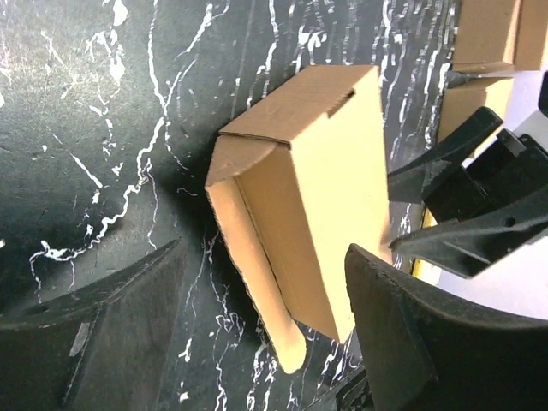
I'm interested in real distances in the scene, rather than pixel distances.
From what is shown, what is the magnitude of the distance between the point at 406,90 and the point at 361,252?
0.986ft

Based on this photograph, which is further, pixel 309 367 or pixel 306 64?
pixel 309 367

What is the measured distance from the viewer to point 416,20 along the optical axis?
34.3 cm

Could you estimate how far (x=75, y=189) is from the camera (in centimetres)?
13.9

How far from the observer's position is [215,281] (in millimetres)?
214

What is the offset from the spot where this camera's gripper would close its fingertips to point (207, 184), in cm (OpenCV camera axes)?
(-2.5, -2.9, 0.1)

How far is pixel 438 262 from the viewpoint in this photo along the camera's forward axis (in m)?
0.27

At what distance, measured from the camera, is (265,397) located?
0.30 meters

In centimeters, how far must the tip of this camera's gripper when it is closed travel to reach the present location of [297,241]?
5.5

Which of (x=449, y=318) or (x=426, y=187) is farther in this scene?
(x=426, y=187)

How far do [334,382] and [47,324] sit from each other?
0.42 meters

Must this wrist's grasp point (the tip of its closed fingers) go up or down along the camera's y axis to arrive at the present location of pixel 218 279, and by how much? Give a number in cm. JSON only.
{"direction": "down", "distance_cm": 2.7}

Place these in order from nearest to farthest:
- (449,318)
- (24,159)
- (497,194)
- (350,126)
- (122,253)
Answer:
(449,318), (24,159), (122,253), (350,126), (497,194)

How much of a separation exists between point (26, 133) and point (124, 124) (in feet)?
0.12

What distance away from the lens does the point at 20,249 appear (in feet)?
0.42

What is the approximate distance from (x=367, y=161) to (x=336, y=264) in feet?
0.23

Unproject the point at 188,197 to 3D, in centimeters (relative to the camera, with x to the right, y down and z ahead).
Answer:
(-4.3, -0.6, 18.3)

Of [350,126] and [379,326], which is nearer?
[379,326]

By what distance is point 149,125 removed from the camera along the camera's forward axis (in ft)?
0.51

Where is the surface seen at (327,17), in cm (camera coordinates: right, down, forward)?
(4.2, -13.4, 23.5)

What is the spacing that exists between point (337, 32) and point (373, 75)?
7.3 centimetres

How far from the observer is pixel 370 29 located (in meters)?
0.28

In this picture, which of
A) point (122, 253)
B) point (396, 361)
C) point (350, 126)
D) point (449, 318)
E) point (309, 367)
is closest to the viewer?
point (449, 318)

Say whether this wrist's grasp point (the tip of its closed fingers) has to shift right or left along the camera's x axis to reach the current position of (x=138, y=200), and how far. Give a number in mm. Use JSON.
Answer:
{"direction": "left", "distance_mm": 60}

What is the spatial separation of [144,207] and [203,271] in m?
0.06

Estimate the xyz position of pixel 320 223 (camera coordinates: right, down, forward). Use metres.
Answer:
(0.030, 0.009, 0.192)

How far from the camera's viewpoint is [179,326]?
0.20 m
